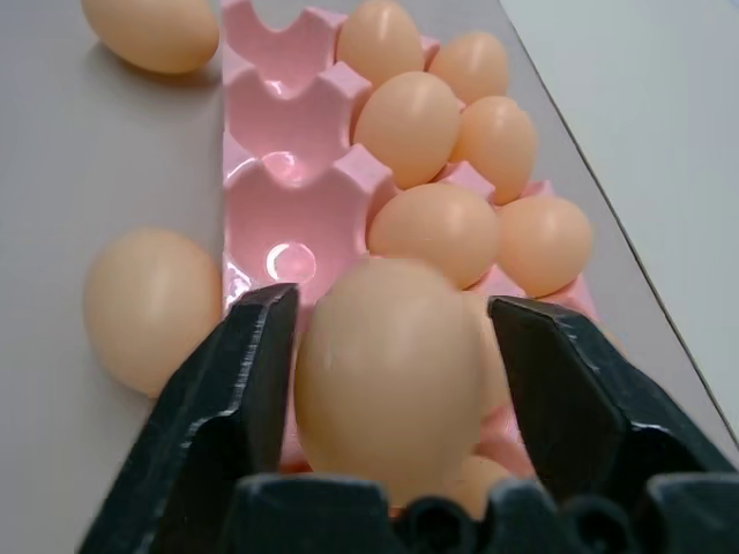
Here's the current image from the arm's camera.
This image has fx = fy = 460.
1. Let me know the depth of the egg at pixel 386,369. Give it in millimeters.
about 89 mm
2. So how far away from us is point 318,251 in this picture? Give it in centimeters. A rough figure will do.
about 16 cm
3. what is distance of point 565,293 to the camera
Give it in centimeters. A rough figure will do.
about 18 cm
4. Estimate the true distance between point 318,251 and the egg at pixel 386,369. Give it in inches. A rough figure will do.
about 3 in
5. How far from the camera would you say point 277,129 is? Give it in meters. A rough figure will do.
about 0.18 m
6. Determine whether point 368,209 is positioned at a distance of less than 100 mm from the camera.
no
